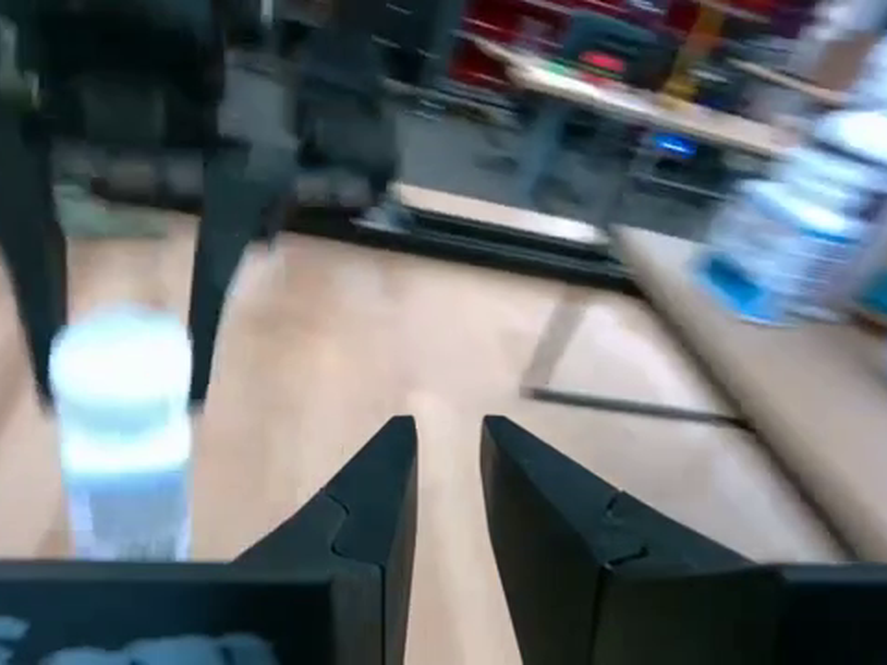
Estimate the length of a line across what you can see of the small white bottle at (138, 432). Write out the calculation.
Actual size ≈ 3.7 cm
Edge pixels: (60, 432), (191, 432)
Size in pixels = 191 - 60 = 131 px
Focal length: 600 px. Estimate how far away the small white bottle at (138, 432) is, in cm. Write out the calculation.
Distance = focal length * actual size / size in pixels = 600 * 3.7 / 131 = 16.9 cm
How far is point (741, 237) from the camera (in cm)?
32.1
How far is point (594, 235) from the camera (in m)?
0.748
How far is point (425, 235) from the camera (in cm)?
60.2
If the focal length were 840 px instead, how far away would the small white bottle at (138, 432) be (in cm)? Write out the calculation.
Distance = focal length * actual size / size in pixels = 840 * 3.7 / 131 = 23.7 cm
